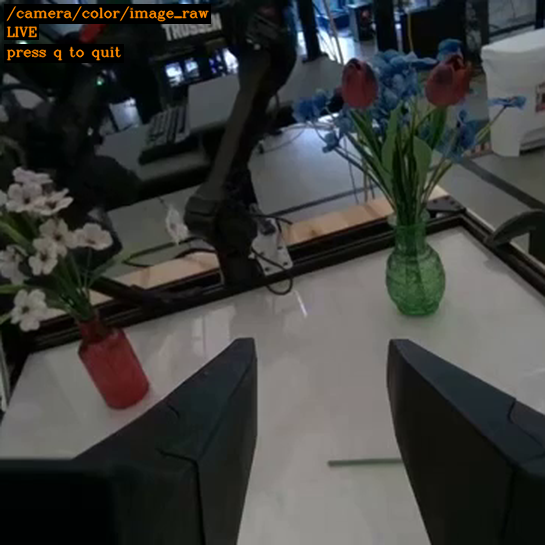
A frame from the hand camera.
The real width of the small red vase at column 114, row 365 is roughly 58 mm.
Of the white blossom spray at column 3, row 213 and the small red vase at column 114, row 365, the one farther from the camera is the small red vase.
